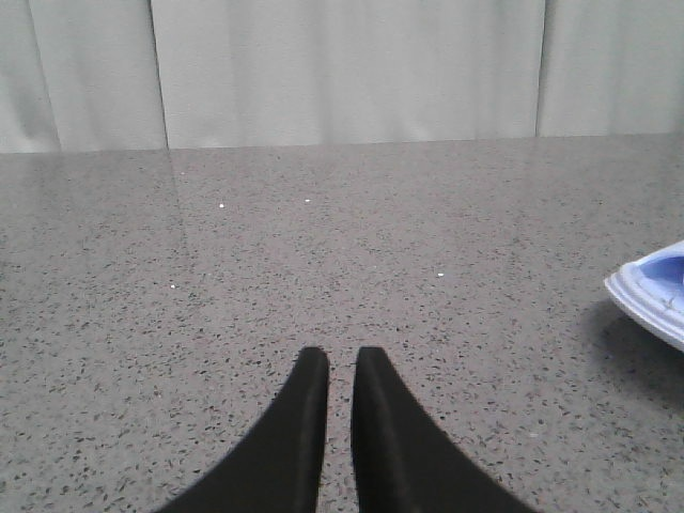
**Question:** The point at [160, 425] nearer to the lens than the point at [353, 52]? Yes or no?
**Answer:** Yes.

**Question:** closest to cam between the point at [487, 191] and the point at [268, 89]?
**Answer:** The point at [487, 191].

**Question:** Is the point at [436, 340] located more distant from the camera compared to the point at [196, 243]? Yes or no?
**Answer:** No.

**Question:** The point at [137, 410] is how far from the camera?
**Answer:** Roughly 22.7 centimetres.

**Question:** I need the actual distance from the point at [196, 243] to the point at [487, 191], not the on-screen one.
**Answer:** Roughly 25.3 centimetres.

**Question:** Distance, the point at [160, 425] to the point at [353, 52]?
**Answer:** Roughly 48.1 centimetres.

